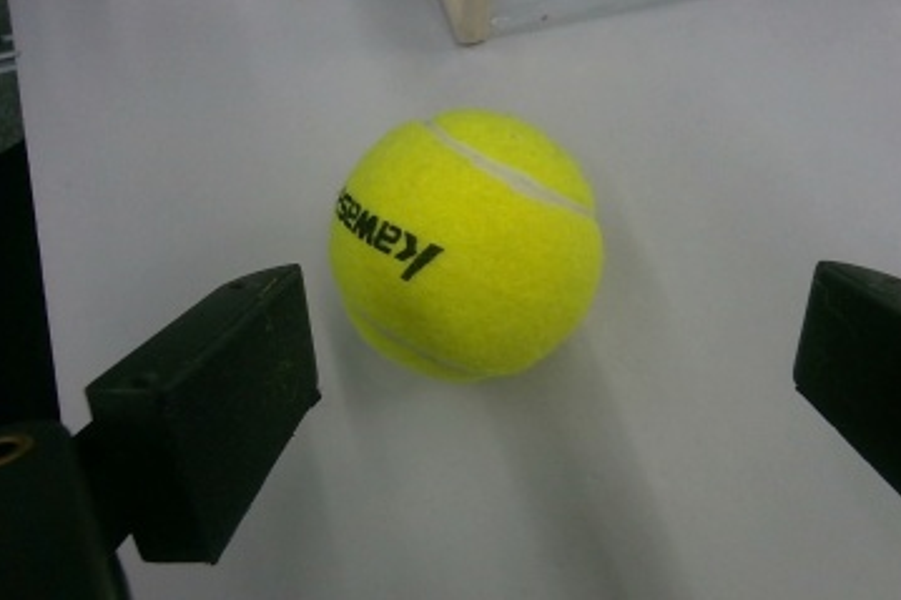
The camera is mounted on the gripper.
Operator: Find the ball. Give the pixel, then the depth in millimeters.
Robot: (470,244), 110 millimeters
